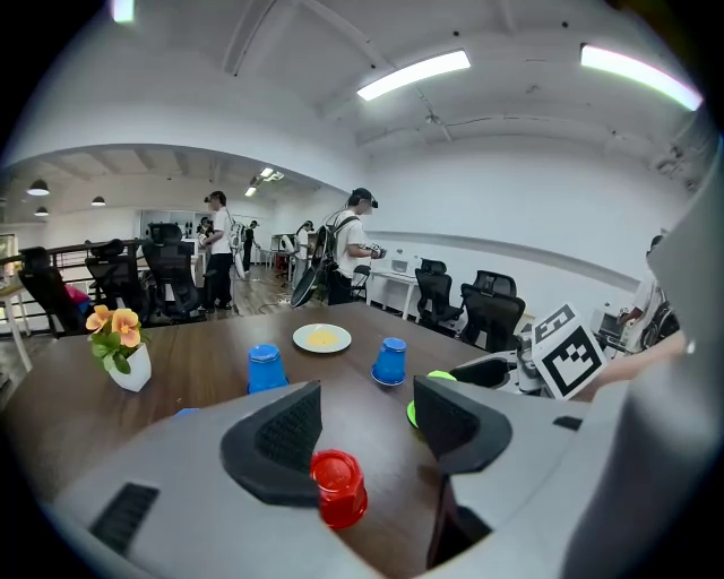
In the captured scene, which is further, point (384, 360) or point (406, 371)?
point (406, 371)

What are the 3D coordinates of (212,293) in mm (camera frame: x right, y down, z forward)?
(-1636, 0, 1479)

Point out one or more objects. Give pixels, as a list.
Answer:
- upside-down red cup [338,486]

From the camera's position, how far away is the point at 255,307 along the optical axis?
2354mm

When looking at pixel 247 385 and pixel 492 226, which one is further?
pixel 492 226

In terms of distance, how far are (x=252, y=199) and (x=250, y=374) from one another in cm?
612.0

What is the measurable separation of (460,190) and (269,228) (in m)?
5.349

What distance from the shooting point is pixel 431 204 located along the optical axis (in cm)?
226.0

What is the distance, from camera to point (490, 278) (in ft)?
3.434

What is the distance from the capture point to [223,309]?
6.625 ft

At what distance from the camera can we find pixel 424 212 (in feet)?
7.692

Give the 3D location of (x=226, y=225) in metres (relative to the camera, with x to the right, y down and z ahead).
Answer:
(-1.658, -0.821, 1.653)

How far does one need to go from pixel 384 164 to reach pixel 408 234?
148.6 centimetres

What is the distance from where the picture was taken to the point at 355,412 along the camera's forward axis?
241 mm

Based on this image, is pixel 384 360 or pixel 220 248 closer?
pixel 384 360

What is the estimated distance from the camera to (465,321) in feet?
6.739

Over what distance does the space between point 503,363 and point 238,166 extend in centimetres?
564.5

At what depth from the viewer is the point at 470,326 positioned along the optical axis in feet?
4.455
